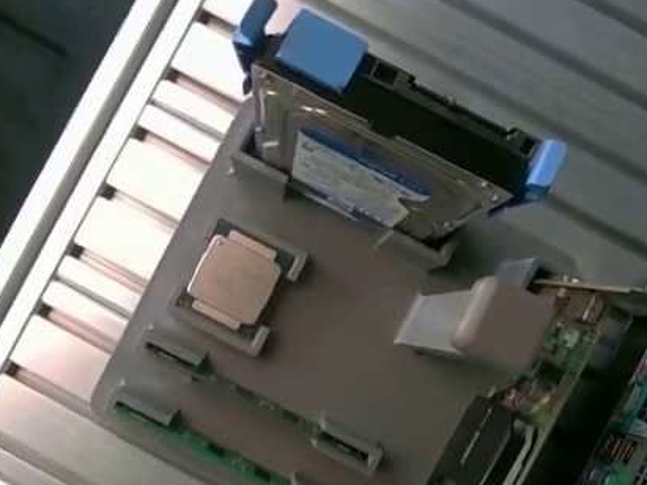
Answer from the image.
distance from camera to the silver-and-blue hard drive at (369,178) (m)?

0.272 metres.

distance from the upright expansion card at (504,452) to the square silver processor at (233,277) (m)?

0.164 metres.

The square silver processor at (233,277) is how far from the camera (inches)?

13.4 inches.

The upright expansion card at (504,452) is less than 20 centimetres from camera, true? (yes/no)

No.

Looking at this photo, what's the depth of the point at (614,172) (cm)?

39.1 centimetres.

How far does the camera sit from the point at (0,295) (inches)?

13.9 inches.

